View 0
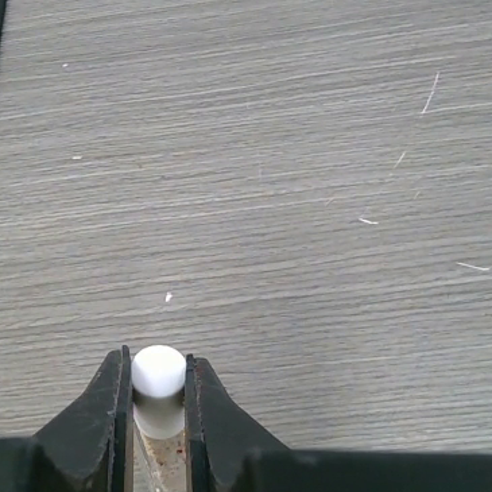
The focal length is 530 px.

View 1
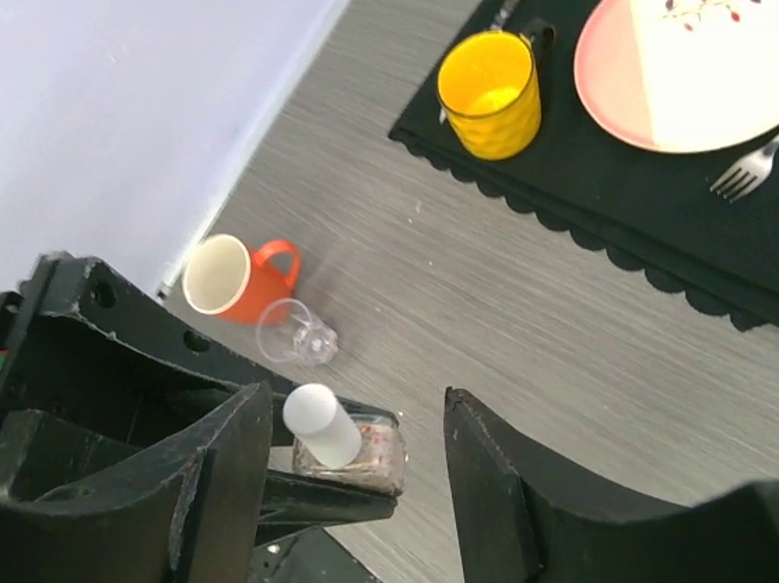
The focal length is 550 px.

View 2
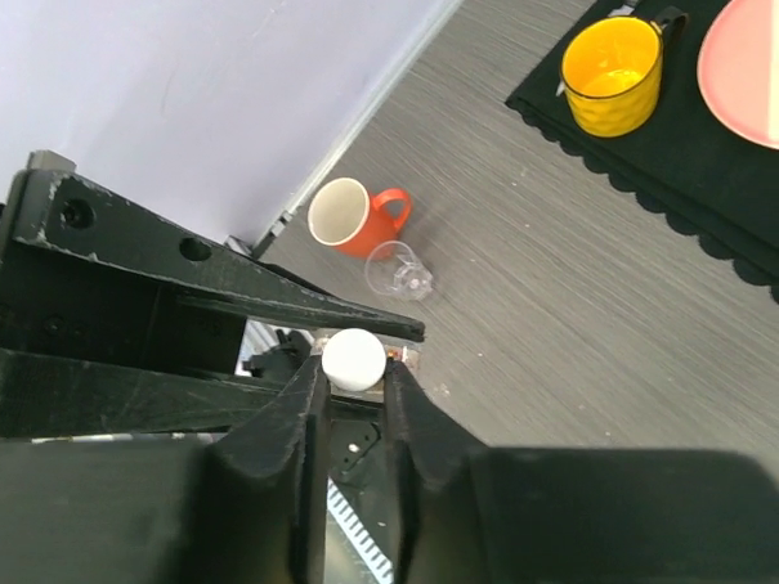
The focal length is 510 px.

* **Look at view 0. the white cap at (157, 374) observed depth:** 135 mm
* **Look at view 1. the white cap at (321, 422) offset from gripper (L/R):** Left 9 mm
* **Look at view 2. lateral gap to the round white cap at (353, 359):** Left 1 mm
